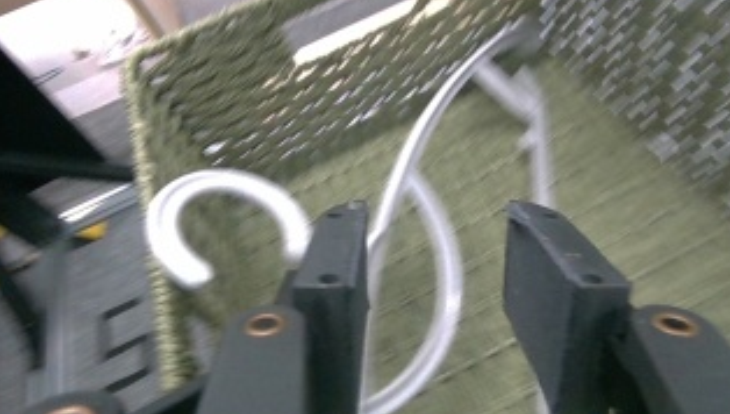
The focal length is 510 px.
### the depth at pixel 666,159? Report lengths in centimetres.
27.6 cm.

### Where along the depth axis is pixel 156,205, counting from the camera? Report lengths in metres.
0.195 m.

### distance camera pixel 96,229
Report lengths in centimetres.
141.2 cm.

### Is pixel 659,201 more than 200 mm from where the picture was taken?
Yes.

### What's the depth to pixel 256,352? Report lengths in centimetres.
6.4 cm.

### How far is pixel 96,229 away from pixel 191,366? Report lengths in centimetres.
139.4 cm.

